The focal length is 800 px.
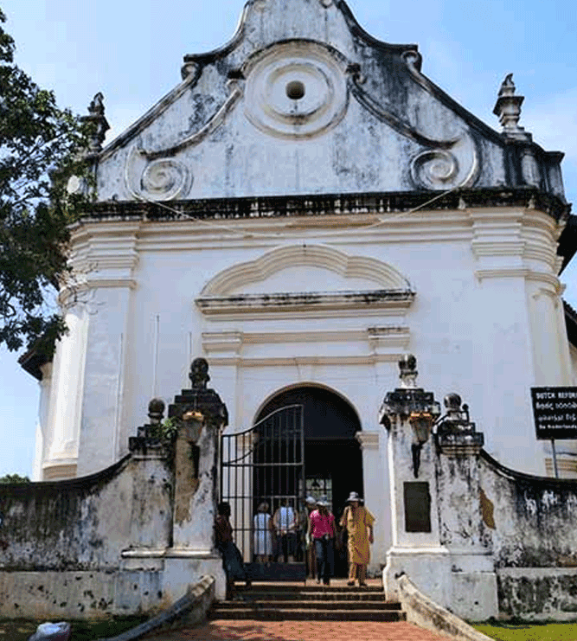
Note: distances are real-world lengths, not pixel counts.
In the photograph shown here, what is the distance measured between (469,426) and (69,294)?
852 cm

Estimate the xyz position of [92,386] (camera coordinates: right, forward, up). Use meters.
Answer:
(-3.59, 14.77, -1.21)

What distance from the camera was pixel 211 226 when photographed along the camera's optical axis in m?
15.7

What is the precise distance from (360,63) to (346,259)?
459cm

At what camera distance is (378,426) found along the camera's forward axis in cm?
1417

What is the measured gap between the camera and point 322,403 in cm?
1503

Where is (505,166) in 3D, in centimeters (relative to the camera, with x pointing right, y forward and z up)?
(428, 1579, 303)

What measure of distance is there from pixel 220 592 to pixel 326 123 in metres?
9.76

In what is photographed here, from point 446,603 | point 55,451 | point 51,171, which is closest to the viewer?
point 446,603

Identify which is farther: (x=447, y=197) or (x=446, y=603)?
(x=447, y=197)

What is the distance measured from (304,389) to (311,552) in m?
3.49

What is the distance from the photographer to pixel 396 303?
48.5 ft

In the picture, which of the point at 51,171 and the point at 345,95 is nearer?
the point at 51,171

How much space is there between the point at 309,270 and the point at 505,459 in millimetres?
5036

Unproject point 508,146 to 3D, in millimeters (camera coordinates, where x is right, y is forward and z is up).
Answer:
(4372, 15947, 3459)

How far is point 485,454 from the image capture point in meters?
10.8

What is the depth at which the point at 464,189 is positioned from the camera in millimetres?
15316

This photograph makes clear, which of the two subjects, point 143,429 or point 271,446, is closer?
point 143,429

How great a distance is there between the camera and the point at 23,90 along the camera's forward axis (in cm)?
1143

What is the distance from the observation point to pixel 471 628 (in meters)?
8.71

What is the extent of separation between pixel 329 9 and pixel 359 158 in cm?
385

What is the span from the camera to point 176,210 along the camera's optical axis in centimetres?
1577

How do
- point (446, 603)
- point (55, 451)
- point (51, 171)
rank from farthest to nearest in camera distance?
1. point (55, 451)
2. point (51, 171)
3. point (446, 603)
